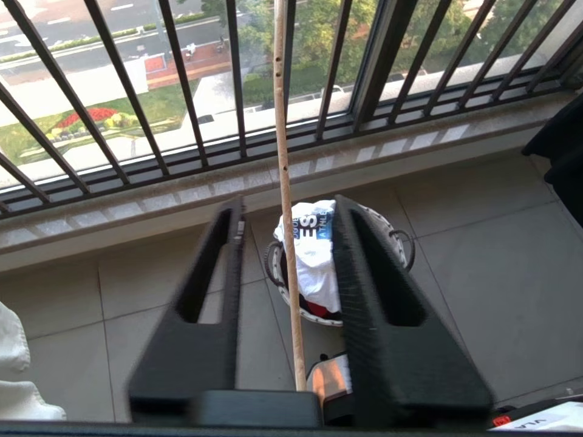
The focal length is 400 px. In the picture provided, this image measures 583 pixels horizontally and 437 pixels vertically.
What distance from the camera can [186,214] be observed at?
54.73 inches

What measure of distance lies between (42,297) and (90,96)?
79.9cm

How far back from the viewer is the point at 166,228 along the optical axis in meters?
1.416

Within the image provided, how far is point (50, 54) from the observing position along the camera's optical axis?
2.615ft

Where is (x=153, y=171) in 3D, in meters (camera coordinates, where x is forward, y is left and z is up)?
(1.258, 0.456, 0.155)

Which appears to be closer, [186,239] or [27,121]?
[27,121]

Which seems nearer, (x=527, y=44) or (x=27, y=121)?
(x=27, y=121)

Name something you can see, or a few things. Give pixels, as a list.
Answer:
- laundry basket (405, 245)

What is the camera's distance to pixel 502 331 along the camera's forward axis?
1.488 m

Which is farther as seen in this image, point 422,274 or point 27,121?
point 422,274

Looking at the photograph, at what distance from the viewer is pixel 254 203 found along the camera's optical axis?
1430 mm

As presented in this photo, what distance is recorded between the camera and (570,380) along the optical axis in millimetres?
1440

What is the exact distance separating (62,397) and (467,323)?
1.421 meters

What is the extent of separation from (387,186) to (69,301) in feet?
4.226

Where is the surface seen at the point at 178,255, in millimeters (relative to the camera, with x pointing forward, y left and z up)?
(1442, 428, -140)

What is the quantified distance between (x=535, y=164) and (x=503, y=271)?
51.6 cm

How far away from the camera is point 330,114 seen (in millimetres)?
1315

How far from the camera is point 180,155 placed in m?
1.260
